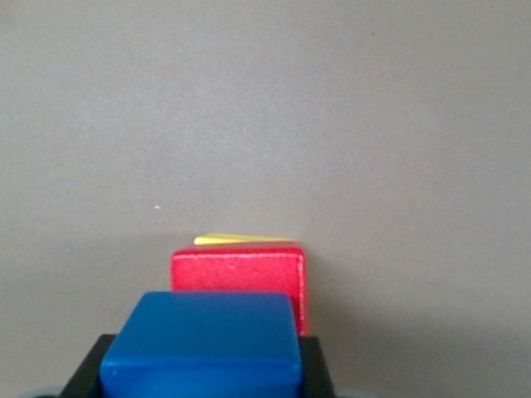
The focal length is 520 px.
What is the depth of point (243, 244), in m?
0.243
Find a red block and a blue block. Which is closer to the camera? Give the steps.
Red block: at (237, 272), depth ~ 19.7 cm
Blue block: at (205, 367), depth ~ 13.5 cm
Comparison: 13.5 < 19.7
Closer: blue block
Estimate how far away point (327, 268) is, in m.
0.284
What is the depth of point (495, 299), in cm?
27.6
